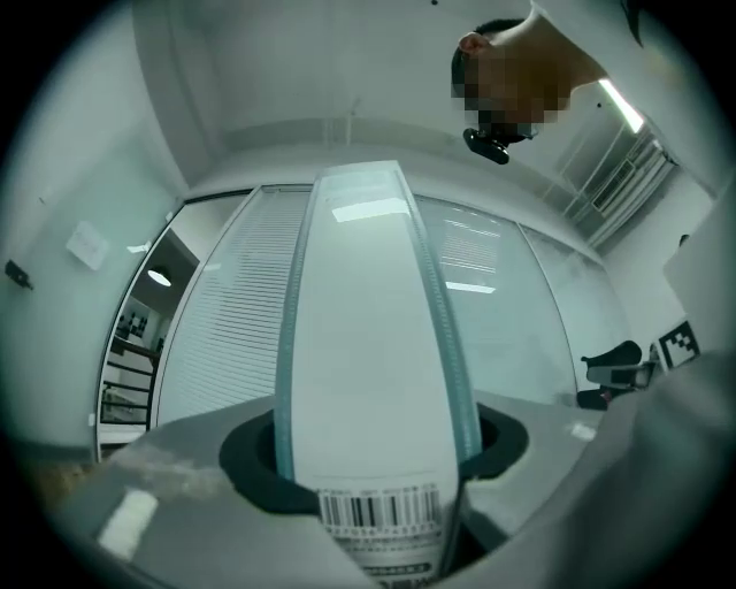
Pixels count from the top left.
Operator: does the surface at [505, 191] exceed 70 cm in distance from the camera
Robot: Yes.
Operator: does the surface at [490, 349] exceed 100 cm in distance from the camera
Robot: No.
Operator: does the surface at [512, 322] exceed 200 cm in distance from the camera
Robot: No.
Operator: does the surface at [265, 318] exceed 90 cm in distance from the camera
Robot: No.
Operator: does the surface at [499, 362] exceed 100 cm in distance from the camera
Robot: No.
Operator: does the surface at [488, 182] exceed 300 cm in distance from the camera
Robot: No.
